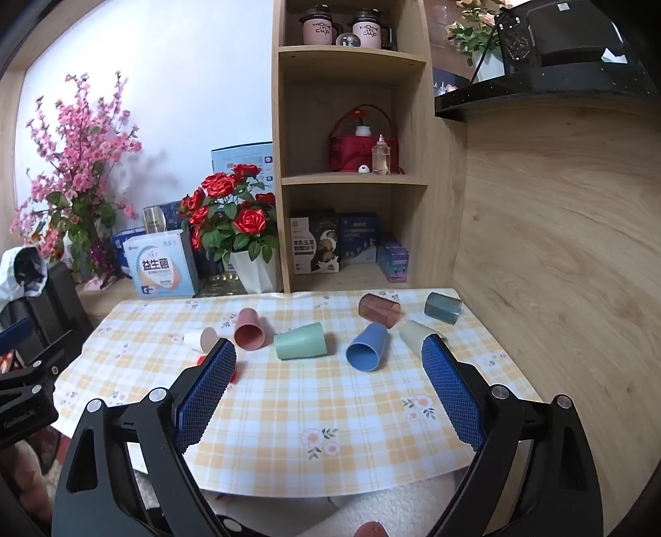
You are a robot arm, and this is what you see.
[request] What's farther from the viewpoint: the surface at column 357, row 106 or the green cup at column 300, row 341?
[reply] the surface at column 357, row 106
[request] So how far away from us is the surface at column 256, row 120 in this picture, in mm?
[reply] about 853mm
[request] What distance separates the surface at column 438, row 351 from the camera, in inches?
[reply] about 3.8in
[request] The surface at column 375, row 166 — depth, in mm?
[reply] about 711mm
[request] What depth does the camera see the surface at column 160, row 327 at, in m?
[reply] about 0.622m
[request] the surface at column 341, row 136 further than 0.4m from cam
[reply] yes
